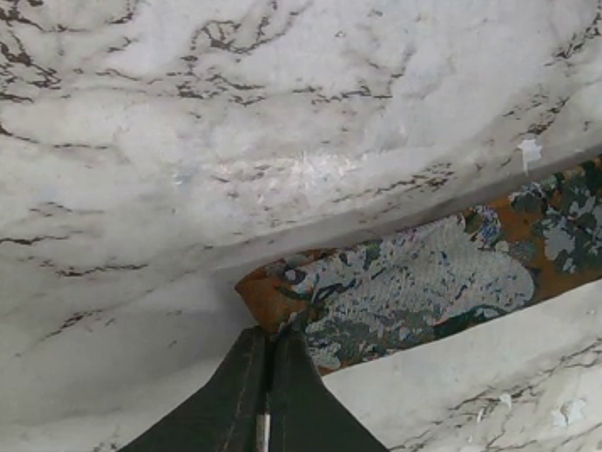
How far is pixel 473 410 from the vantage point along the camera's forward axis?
193mm

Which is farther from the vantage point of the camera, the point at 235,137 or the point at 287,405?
the point at 235,137

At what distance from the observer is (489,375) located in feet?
0.625

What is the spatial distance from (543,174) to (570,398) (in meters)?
0.081

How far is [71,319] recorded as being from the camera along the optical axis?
0.138 meters

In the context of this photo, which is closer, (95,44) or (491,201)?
(95,44)

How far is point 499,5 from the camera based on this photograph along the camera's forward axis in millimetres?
151

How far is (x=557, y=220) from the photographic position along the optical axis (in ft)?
0.536

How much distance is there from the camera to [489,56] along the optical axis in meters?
0.154

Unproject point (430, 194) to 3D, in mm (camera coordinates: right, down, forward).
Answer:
(32, -7, 161)

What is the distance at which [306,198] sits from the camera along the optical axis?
0.489 feet

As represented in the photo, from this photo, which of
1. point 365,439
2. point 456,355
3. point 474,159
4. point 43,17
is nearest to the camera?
point 365,439

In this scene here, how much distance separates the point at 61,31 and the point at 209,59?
2.8 centimetres

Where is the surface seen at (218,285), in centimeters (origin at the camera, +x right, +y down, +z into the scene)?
(-1.8, 1.4, 14.8)

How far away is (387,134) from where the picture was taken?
0.151 m

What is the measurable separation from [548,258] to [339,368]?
0.059 meters

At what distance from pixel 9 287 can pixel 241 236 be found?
0.049m

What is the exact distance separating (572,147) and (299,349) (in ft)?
0.311

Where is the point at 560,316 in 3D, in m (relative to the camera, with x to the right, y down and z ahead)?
(0.077, 0.027, 0.193)

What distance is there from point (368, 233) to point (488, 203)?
1.22 inches

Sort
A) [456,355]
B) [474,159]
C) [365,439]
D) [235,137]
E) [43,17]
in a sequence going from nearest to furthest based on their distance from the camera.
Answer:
[365,439] → [43,17] → [235,137] → [474,159] → [456,355]

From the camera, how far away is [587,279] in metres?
0.169
